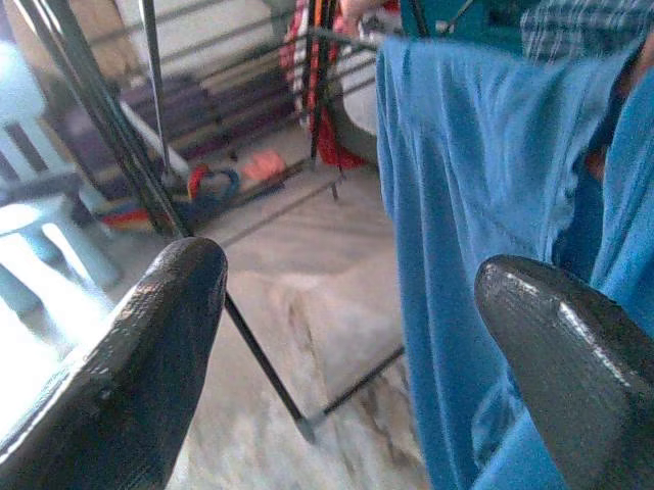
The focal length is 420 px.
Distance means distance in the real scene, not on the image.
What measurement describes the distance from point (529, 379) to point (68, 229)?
4.069 feet

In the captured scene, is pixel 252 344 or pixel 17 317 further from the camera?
pixel 17 317

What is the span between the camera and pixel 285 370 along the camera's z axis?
92.4 cm

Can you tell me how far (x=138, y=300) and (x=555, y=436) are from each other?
77 millimetres

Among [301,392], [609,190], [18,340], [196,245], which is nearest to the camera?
[196,245]

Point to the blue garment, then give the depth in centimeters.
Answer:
[470, 203], 26.0 centimeters

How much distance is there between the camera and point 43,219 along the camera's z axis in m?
1.043

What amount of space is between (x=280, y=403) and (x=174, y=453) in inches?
33.41

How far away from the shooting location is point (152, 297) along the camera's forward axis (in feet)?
0.231

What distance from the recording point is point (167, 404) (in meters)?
0.068

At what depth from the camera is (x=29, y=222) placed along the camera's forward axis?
103.2 cm

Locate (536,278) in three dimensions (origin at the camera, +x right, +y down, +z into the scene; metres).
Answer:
(0.041, 0.006, 0.082)

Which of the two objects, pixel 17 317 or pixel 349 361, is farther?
pixel 17 317

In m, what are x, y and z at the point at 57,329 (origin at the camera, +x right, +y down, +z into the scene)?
(-0.728, 0.224, 1.115)

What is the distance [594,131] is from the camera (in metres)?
0.163

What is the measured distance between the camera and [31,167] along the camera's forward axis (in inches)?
46.29

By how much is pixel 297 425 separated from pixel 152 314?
784 millimetres

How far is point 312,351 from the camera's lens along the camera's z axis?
94.8 cm
